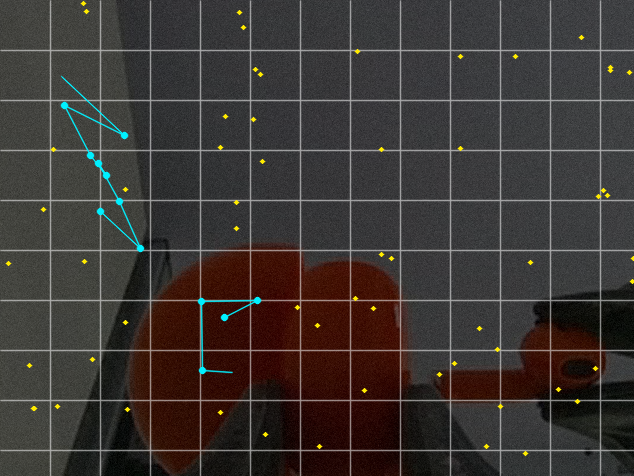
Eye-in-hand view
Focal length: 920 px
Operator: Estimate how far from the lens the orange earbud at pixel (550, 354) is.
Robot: about 17 centimetres
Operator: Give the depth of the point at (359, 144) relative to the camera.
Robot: about 80 centimetres
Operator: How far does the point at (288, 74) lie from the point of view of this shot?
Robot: about 77 centimetres
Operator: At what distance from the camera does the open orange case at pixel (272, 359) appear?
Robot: about 15 centimetres
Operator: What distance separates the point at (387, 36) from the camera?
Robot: about 76 centimetres
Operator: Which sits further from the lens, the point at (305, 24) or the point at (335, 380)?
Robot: the point at (305, 24)
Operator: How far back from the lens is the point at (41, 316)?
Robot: about 47 centimetres
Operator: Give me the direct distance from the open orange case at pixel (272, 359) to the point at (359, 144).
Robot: about 65 centimetres
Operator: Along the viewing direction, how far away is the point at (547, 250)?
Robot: about 83 centimetres
